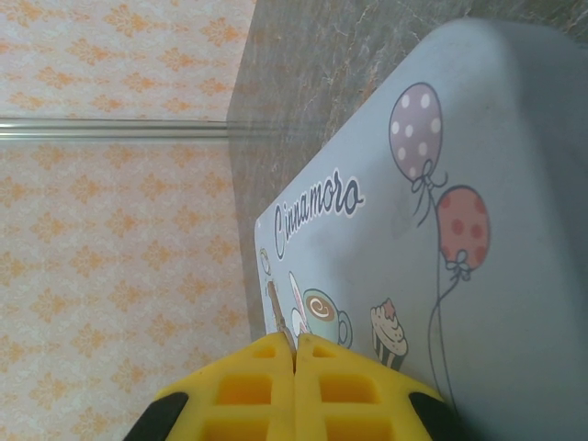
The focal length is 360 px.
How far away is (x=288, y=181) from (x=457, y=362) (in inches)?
12.72

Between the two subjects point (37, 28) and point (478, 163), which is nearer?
point (478, 163)

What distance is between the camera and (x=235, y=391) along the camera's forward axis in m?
0.073

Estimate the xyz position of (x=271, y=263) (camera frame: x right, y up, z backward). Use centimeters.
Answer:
(-1.2, -2.2, -17.0)

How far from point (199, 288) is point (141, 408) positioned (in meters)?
0.233

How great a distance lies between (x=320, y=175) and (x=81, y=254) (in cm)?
69.0

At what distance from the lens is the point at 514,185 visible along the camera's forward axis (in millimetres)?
58

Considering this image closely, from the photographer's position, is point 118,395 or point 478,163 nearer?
point 478,163

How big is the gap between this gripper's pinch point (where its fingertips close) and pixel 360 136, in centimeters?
6.0

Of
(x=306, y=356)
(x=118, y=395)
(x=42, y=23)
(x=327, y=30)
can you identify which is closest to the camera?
(x=306, y=356)

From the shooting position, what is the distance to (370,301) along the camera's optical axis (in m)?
0.095

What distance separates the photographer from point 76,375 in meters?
0.623

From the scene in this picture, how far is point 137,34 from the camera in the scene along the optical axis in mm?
504

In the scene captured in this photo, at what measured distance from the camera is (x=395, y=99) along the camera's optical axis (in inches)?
3.30

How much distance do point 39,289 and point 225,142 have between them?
45.4 centimetres

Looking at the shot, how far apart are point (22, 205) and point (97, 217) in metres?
0.127

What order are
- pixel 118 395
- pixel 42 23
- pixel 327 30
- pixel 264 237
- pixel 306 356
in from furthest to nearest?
pixel 118 395 → pixel 42 23 → pixel 327 30 → pixel 264 237 → pixel 306 356

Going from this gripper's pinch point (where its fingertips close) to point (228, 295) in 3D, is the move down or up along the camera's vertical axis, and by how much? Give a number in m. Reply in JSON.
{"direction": "down", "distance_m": 0.123}

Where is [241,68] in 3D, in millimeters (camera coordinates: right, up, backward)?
(-89, 235, -564)

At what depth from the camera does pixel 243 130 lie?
58.3cm

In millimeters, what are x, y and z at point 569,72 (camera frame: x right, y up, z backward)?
(46, 25, -60)

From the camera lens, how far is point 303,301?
13.5 cm

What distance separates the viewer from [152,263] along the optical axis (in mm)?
703

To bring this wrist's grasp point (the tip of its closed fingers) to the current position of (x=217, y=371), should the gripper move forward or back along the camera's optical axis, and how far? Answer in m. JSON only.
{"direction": "back", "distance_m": 0.022}

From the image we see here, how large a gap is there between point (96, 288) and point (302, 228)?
26.00 inches

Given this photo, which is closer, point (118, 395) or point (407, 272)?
point (407, 272)

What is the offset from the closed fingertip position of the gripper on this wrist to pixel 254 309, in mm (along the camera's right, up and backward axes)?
(-71, -117, -501)
